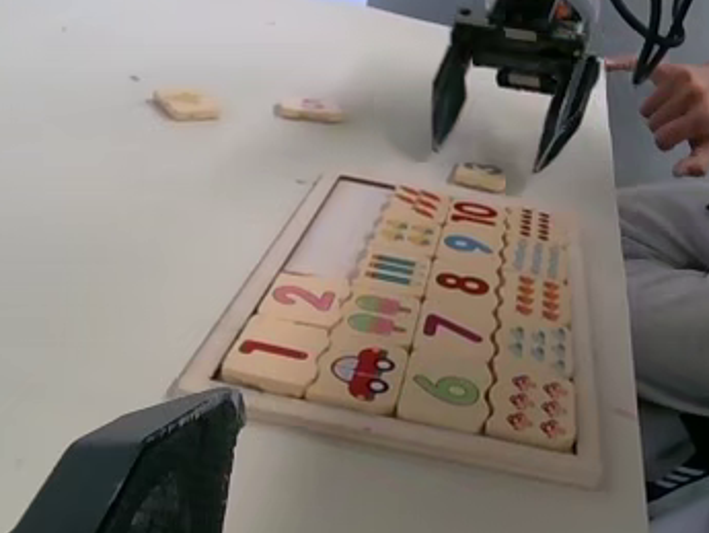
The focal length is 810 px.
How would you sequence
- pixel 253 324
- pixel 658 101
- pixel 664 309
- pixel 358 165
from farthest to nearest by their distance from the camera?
pixel 664 309 > pixel 658 101 > pixel 358 165 > pixel 253 324

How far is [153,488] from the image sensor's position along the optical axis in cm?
7.4

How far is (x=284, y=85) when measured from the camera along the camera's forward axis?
1.772 ft

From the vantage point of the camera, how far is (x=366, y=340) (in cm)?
27.6

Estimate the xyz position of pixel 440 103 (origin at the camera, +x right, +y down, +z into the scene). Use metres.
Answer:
(0.050, -0.093, 0.471)

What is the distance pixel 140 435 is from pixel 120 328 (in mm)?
201

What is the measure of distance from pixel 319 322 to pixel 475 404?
0.063 metres

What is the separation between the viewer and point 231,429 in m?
0.098

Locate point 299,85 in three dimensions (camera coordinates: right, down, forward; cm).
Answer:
(-3.5, -11.6, 54.1)

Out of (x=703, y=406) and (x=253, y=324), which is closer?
(x=253, y=324)

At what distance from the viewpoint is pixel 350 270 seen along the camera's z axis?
0.325 meters

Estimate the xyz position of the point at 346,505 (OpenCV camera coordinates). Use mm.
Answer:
(-2, 63, 212)

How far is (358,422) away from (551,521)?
0.063m

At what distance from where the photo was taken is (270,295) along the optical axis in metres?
0.295

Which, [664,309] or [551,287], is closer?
[551,287]

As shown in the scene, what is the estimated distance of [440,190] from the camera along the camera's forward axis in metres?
0.423

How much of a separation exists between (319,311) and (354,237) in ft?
0.241

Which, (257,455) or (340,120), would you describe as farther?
(340,120)

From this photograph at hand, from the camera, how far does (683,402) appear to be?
885mm

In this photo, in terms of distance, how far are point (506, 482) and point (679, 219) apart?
868 millimetres

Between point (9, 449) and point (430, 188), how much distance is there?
26.1 centimetres

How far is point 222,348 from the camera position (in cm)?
26.4

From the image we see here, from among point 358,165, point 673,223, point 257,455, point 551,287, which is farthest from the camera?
point 673,223
